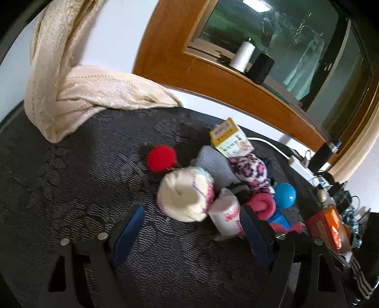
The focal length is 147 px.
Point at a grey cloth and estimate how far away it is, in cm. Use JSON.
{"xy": [213, 163], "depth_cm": 20.8}
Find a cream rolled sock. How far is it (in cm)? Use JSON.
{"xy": [185, 196], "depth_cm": 15.8}
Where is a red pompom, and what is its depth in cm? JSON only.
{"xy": [161, 158], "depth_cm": 19.1}
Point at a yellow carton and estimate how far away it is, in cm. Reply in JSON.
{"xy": [230, 140], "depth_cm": 20.7}
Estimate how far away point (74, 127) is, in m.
0.19
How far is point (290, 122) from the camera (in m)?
0.51
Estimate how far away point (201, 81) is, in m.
0.36
